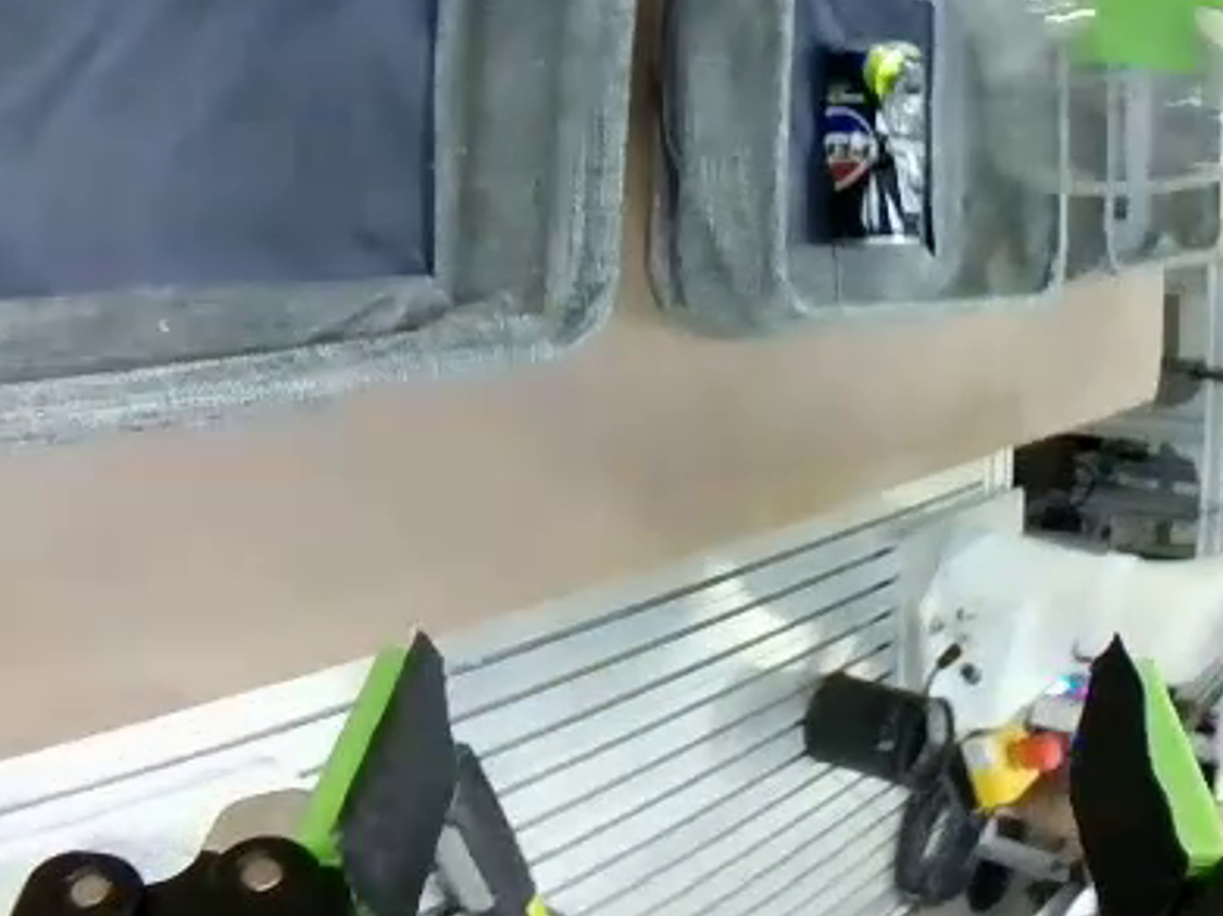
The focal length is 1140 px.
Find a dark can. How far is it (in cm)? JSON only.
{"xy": [871, 85], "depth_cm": 58.1}
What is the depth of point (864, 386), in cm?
67.3
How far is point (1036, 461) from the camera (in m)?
2.217
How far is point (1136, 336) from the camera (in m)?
1.015
